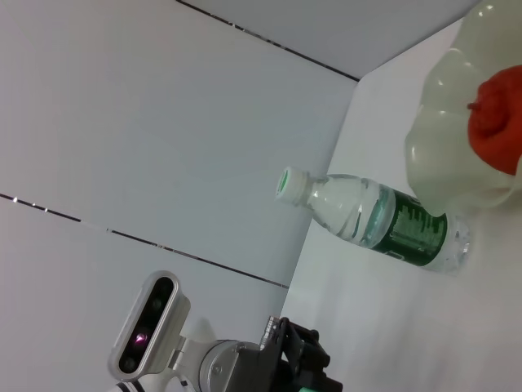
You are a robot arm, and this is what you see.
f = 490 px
Which would hide a larger part of the camera image when carried close to the lens, the white cap at [292, 183] or the bottle at [369, 214]?
(1) the bottle (2) the white cap
Answer: 1
Would it be wrong to call the bottle at [369, 214] the larger one compared with the white cap at [292, 183]?
(1) no (2) yes
Answer: 1
